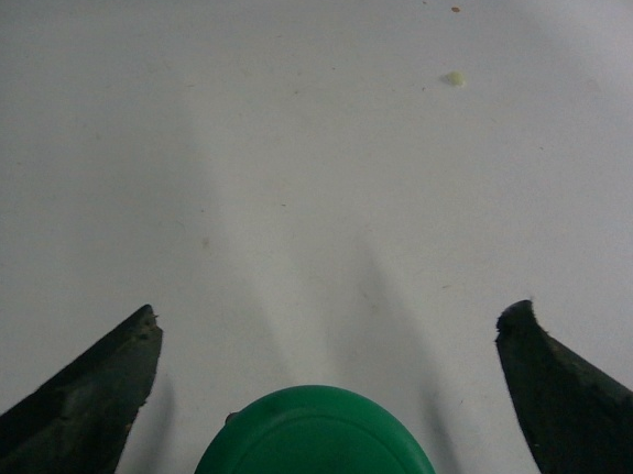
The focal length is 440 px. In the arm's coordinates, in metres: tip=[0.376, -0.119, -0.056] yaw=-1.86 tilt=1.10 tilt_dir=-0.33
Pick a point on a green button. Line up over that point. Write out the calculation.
Green button: at (314, 433)
Spot straight below the gripper: (303, 372)
Error right in the image ≈ -0.006 m (measured parallel to the ground, though from here the point appears right of the landing spot)
Error up in the image ≈ -0.027 m
Image right, in the arm's axes = (cos(yaw), sin(yaw)) = (cos(-1.86), sin(-1.86)) = (-0.285, -0.958)
Image up, in the arm's axes = (-sin(yaw), cos(yaw)) = (0.958, -0.285)
Move = error right × image right + error up × image up = -0.006 × (-0.285, -0.958) + (-0.027) × (0.958, -0.285) = (-0.024, 0.013) m
Target = tip + move = (0.376, -0.119) + (-0.024, 0.013) = (0.352, -0.106) m
Distance to move = √((-0.024)² + 0.013²) = 0.027 m
Lined up to begin with (within 0.02 m)? 0.027 ≥ 0.02, so no
